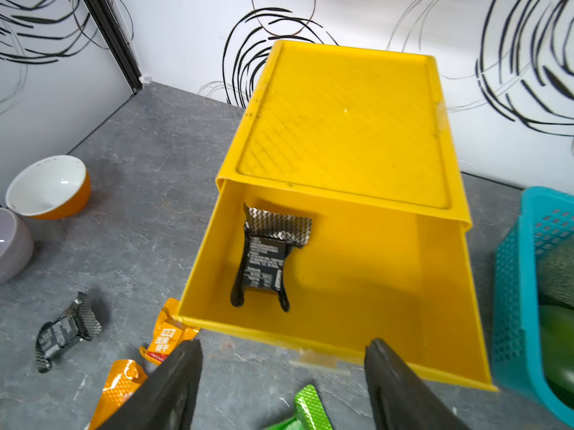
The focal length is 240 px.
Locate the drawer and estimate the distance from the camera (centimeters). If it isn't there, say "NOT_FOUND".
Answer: (344, 123), 22 centimetres
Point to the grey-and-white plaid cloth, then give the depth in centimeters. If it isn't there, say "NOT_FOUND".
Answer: NOT_FOUND
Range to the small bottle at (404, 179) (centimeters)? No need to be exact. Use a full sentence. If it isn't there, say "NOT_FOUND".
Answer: NOT_FOUND
